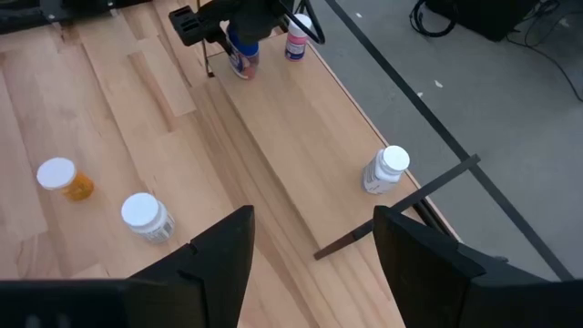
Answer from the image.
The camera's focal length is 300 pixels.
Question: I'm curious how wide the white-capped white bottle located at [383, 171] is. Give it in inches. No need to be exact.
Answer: 2

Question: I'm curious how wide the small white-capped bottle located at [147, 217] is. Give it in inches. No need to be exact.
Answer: 2

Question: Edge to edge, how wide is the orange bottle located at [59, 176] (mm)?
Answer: 40

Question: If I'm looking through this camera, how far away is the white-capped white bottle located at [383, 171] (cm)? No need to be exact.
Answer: 42

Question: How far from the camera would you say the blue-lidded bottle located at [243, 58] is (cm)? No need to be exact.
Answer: 48

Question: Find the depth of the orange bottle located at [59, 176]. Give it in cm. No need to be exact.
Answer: 40

